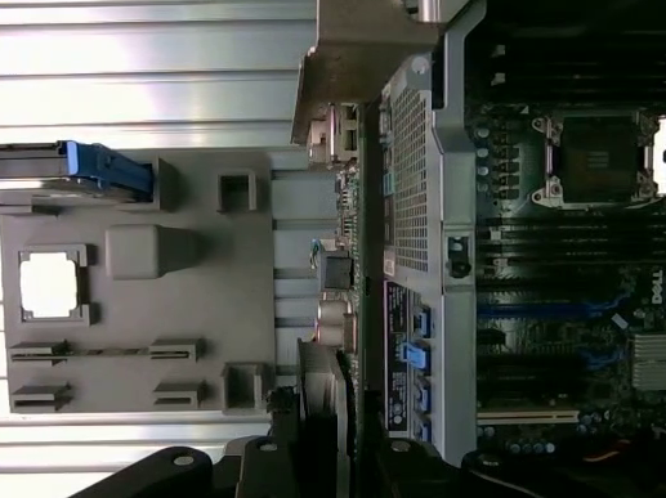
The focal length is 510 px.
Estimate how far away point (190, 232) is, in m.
0.394
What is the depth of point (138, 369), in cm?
41.1
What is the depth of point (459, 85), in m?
0.254
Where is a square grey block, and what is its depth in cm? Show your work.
Location: (133, 243)
Edge pixels: (131, 224), (133, 279)
Apparent span = √((133 - 131)² + (279 - 224)²) = 55 px
True span ≈ 2.9 cm
Distance = focal length × true span / apparent span = 510 × 2.9 / 55 = 26.9 cm
